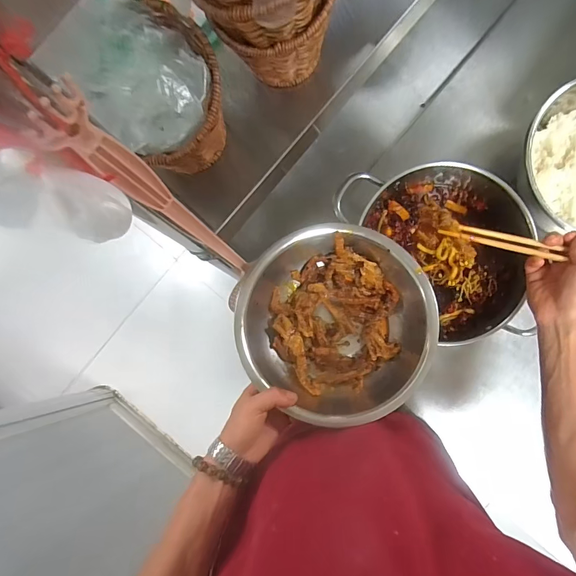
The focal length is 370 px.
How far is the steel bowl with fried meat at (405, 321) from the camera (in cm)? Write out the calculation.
Opposite edges: (336, 221), (336, 427)
True size: about 28.7 cm
Apparent size = 427 - 221 = 206 px
Distance from the camera = focal length * true size / apparent size = 370 * 28.7 / 206 = 51.5 cm
